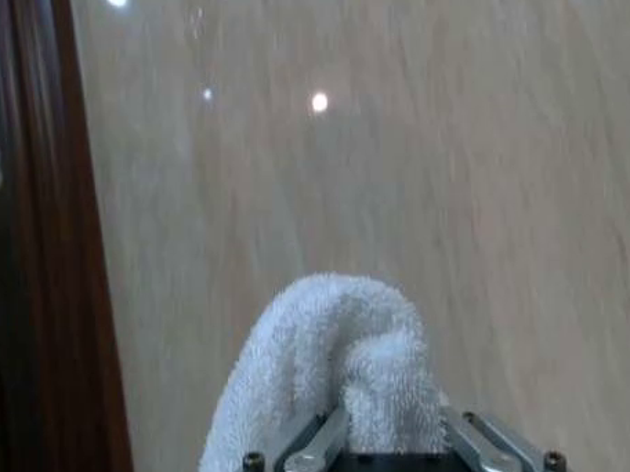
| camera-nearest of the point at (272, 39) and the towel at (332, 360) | The towel at (332, 360). |
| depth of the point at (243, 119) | 307 millimetres. |
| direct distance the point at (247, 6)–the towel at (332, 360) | 220 millimetres. |
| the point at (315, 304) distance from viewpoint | 173 millimetres. |
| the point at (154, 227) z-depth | 307 millimetres. |
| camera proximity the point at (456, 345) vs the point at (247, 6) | The point at (456, 345). |
